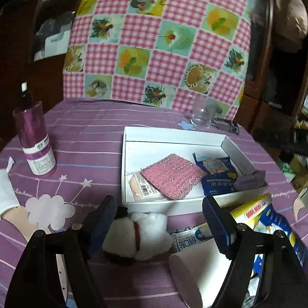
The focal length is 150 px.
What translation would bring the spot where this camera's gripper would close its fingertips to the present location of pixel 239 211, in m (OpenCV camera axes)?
(0.093, 0.025, 0.007)

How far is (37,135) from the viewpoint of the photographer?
175 mm

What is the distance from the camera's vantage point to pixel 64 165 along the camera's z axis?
24.7 cm

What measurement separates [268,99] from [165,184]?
0.679 metres

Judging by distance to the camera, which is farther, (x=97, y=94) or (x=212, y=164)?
(x=97, y=94)

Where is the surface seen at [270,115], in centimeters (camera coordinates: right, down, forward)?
(60.0, -20.9, 55.5)

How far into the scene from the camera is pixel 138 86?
0.512 m

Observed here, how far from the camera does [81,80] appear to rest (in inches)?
19.04

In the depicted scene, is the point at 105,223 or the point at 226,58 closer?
the point at 105,223

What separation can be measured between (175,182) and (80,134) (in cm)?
27.1

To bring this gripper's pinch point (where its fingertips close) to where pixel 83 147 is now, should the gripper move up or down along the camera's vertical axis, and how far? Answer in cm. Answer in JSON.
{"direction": "up", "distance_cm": 5.5}

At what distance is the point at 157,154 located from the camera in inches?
12.26

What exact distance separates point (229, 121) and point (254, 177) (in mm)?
405

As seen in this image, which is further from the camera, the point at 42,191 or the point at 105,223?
the point at 42,191

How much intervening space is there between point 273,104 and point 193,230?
721 millimetres

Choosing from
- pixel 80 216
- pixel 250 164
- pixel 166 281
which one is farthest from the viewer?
pixel 250 164

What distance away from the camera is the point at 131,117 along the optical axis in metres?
0.461

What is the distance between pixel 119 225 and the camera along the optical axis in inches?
5.61

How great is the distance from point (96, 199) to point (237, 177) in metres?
0.263

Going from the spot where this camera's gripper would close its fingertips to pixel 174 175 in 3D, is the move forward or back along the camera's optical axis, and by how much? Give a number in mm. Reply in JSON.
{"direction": "forward", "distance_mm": 104}

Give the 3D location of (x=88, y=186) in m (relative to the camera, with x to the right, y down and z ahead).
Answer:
(-0.108, 0.053, 0.219)

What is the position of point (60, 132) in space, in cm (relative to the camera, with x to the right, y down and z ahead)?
(-25.8, -6.0, 33.9)

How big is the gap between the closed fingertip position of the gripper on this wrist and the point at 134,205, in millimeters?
51

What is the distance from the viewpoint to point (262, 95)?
1.675ft

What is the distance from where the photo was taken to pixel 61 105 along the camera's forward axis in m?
0.505

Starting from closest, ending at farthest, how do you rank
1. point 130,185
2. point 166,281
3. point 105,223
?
1. point 105,223
2. point 166,281
3. point 130,185

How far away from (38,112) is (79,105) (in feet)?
1.272
